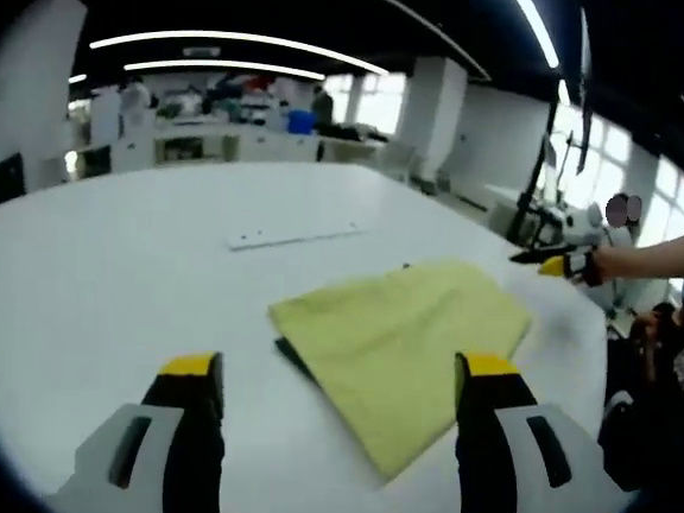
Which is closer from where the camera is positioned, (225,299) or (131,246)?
(225,299)

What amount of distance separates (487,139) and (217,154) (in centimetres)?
484.1

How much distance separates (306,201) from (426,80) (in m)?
4.137

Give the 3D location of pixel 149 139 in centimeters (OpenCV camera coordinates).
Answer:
(-147.7, -88.7, 135.3)

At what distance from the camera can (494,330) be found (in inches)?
11.85

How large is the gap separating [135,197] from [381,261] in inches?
22.97

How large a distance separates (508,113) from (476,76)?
3.045 ft

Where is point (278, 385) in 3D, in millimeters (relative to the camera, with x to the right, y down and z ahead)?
(-55, 113, 195)

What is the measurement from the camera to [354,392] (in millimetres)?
200

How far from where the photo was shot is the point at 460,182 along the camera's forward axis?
418.7 cm

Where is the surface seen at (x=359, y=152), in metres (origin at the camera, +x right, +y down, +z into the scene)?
(0.202, -1.189, 2.721)

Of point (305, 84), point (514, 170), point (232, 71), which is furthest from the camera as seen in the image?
point (305, 84)

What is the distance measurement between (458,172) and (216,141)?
4.445 metres

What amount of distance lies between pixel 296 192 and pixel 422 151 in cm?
372.0

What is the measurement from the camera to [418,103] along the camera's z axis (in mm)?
3532

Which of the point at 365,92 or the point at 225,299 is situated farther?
the point at 365,92

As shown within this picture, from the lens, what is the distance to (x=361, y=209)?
2.008 ft

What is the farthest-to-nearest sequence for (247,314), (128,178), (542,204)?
(542,204) > (128,178) > (247,314)

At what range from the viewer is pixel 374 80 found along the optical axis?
4614 mm

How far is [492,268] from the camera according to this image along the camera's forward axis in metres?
0.477

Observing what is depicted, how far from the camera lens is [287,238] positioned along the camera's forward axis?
1.381ft

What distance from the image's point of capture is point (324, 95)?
388.1cm

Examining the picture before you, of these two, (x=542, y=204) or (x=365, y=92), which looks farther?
(x=365, y=92)
